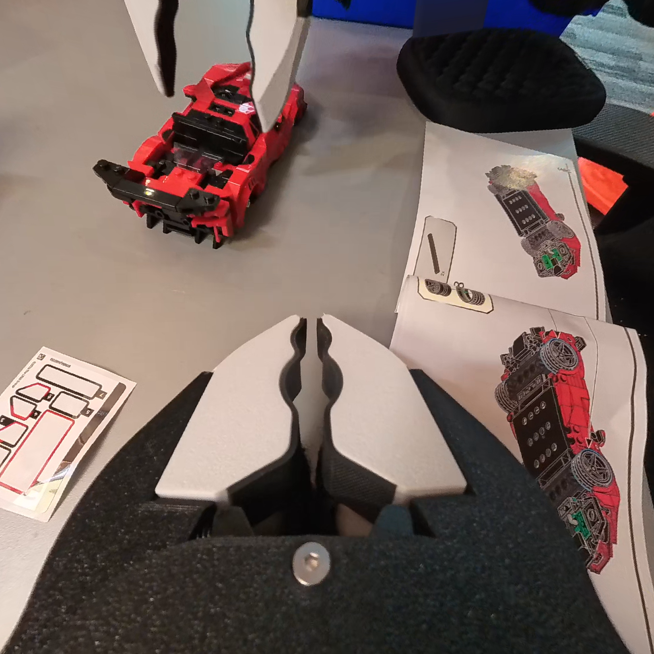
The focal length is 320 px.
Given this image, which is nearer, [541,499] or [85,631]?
[85,631]

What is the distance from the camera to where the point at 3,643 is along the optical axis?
107mm

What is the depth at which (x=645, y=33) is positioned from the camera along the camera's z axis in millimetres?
2107

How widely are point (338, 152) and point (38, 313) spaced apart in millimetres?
224

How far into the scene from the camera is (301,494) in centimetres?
14.3

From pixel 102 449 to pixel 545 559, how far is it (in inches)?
6.51

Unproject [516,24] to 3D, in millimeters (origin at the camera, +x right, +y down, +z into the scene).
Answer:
(184, -295, 338)

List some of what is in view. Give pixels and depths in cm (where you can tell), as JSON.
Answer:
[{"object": "smooth grey tabletop", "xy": [55, 248], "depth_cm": 18.2}, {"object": "black mesh office chair", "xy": [501, 79]}, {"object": "open white instruction booklet", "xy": [509, 331], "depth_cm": 17.3}]

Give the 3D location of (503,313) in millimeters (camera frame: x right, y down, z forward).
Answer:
(94, -6, 177)

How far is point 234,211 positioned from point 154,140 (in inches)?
2.48

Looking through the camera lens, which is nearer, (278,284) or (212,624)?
(212,624)

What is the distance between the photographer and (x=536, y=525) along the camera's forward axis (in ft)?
0.189

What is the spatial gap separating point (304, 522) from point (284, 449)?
91mm

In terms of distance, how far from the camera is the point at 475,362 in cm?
16.8

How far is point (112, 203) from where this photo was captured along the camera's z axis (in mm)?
202

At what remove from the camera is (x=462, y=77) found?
28.5cm

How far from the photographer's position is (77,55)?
262mm
